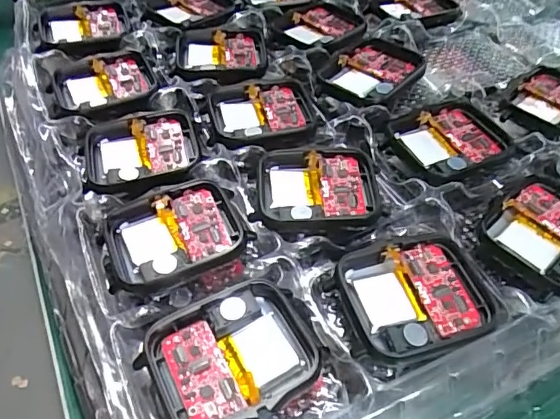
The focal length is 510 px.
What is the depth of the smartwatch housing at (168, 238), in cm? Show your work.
Edge pixels: (104, 266), (237, 210)
True span ~ 4.9 cm
Span in pixels = sqrt((237 - 104)**2 + (266 - 210)**2) = 144 px
Depth = focal length * true span / span in pixels = 510 * 4.9 / 144 = 17.4 cm
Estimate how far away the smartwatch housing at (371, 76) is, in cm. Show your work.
Edge pixels: (317, 72), (424, 71)
True span ~ 4.9 cm
Span in pixels = sqrt((424 - 317)**2 + (72 - 71)**2) = 107 px
Depth = focal length * true span / span in pixels = 510 * 4.9 / 107 = 23.4 cm
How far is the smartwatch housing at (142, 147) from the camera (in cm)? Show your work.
Edge pixels: (85, 166), (198, 141)
True span ~ 4.6 cm
Span in pixels = sqrt((198 - 85)**2 + (166 - 141)**2) = 116 px
Depth = focal length * true span / span in pixels = 510 * 4.6 / 116 = 20.2 cm
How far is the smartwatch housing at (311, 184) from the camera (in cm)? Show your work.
Edge pixels: (257, 189), (378, 189)
True span ~ 4.5 cm
Span in pixels = 378 - 257 = 121 px
Depth = focal length * true span / span in pixels = 510 * 4.5 / 121 = 19.0 cm
